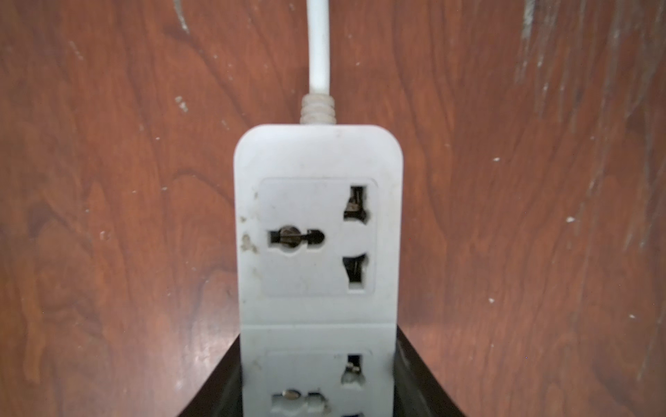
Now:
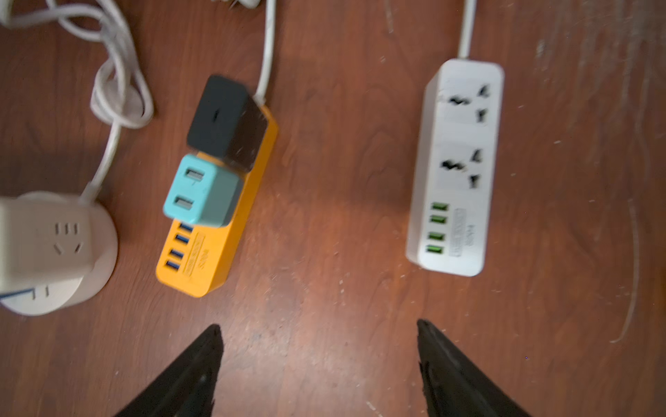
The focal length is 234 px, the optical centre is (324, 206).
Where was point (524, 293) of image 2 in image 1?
out of view
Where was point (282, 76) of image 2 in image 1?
out of view
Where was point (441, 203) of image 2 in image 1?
out of view
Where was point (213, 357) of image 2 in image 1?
on the gripper
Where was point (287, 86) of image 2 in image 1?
out of view
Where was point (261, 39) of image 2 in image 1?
out of view
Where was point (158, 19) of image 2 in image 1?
out of view
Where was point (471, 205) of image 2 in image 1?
out of view
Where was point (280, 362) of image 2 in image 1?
out of view
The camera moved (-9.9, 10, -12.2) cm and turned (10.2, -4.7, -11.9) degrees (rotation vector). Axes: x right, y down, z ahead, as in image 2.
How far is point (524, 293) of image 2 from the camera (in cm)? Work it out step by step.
Same point in image 1: out of view, so can't triangulate
Depth by eye ≈ 20.6 cm
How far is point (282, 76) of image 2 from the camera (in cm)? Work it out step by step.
Same point in image 1: out of view, so can't triangulate
Depth by eye ≈ 22.8 cm
